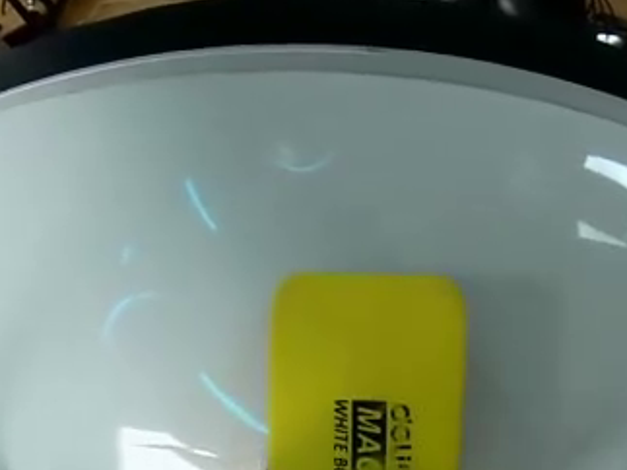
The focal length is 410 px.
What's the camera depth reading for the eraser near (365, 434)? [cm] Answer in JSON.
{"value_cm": 8.3}
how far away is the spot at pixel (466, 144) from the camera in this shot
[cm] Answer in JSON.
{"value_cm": 14.1}
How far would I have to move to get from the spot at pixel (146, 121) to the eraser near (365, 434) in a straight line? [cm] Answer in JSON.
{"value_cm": 14.8}
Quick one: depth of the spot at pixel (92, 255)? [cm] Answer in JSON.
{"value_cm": 14.4}
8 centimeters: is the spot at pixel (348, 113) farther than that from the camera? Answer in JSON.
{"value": true}
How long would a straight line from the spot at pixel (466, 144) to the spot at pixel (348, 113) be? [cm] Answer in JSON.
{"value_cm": 4.5}
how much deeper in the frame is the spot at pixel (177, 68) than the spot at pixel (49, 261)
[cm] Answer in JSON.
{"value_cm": 2.2}
